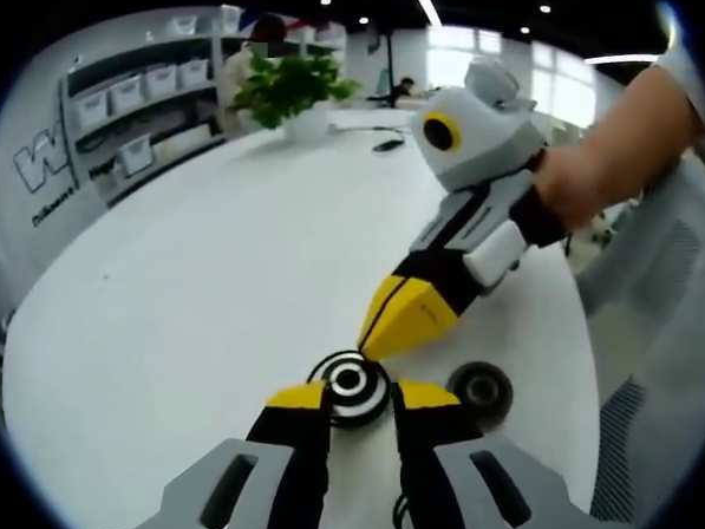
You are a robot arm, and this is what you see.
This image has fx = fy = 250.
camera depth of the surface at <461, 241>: 0.121 m
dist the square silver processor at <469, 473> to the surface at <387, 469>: Not found
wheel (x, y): <350, 378>
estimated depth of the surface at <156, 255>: 0.282 m
